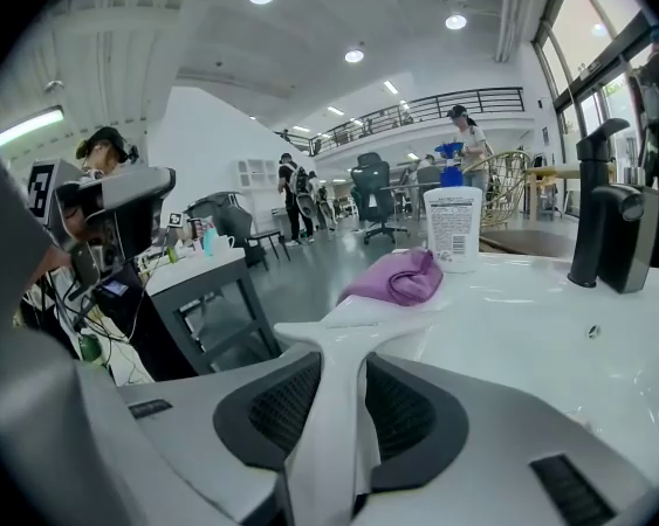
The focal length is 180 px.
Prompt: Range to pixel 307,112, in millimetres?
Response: The depth is 6064 millimetres.

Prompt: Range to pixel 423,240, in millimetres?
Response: The depth is 1989 millimetres.

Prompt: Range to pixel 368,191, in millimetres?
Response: The depth is 2012 millimetres.

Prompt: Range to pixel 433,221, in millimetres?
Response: The depth is 213 millimetres.

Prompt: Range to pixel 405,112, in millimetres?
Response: The depth is 4219 millimetres.

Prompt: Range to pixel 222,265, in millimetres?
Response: The depth is 662 millimetres.

